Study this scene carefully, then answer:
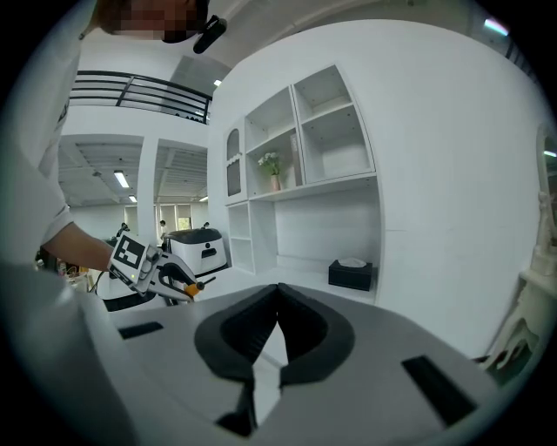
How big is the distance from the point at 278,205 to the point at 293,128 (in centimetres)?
52.2

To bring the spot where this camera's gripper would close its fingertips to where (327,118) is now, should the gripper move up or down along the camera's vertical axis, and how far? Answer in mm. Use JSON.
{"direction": "up", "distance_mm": 515}

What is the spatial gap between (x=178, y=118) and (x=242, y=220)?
1.984 metres

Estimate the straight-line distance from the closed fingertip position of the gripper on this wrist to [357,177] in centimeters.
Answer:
47.8

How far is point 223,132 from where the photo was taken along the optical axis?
143.4cm

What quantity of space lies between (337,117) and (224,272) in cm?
115.4

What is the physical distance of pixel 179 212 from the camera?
15.577 ft

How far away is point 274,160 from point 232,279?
796mm

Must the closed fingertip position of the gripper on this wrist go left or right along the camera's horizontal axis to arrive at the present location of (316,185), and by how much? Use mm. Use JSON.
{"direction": "right", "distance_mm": 164}

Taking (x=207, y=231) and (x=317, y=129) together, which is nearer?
(x=317, y=129)

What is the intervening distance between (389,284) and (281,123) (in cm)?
125.0

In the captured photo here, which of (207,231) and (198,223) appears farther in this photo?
(198,223)

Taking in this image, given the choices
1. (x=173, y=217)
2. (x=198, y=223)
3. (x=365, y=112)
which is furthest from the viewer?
(x=198, y=223)

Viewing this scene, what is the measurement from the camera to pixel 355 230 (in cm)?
64.8

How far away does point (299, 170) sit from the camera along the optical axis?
1.878ft

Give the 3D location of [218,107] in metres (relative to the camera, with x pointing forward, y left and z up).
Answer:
(1.582, 0.948, 1.783)

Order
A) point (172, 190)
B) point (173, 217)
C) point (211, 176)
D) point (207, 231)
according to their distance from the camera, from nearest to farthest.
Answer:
point (207, 231) < point (211, 176) < point (172, 190) < point (173, 217)

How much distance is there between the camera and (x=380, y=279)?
38.9 centimetres

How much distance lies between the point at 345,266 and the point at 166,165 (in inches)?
132.61

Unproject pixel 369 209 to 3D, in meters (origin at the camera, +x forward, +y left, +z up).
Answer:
(0.596, -0.468, 0.058)

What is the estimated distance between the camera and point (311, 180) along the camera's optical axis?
1.808 ft

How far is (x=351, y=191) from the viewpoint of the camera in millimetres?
646

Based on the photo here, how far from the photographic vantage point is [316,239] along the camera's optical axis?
2.613ft

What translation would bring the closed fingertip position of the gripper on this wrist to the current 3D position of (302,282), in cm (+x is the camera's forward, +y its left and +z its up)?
(56.8, -13.9, -28.6)

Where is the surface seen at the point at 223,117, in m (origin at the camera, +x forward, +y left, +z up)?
(1.454, 0.756, 1.424)

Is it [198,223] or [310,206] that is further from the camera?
[198,223]

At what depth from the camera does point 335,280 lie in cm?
58.4
